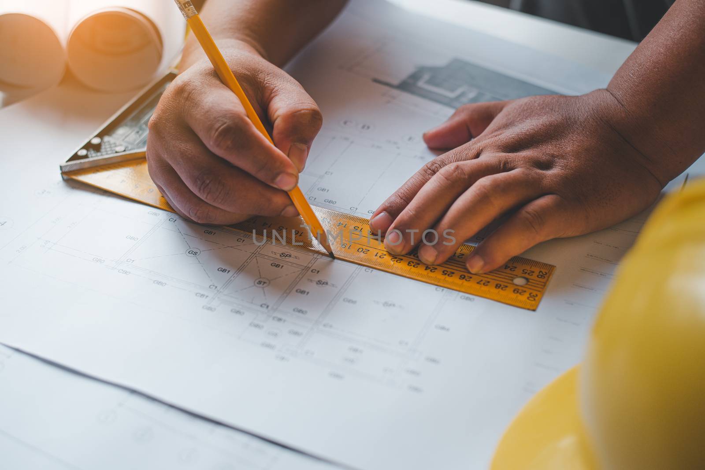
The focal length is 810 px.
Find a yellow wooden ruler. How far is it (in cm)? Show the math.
Position in the image: (346, 231)
Edges: (85, 143), (540, 298)
Size in pixels = √((540 − 85)² + (298 − 143)²) = 481 px
Real size ≈ 28.0 cm
Depth = focal length × real size / size in pixels = 810 × 28.0 / 481 = 47.2 cm
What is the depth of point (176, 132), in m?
0.46
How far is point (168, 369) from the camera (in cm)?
39.7
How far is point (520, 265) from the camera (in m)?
0.44
